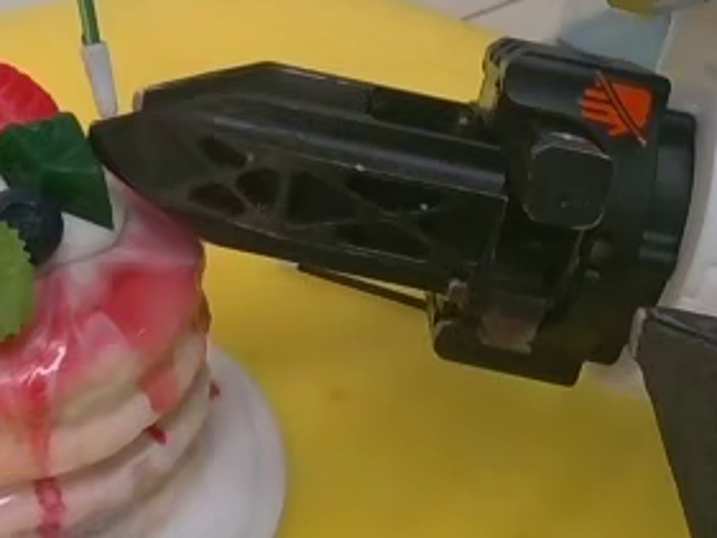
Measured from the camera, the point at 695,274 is 0.175 metres away.
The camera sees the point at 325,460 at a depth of 0.249 metres.
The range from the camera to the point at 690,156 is 0.180 metres.
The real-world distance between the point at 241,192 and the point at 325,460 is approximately 0.089 metres.
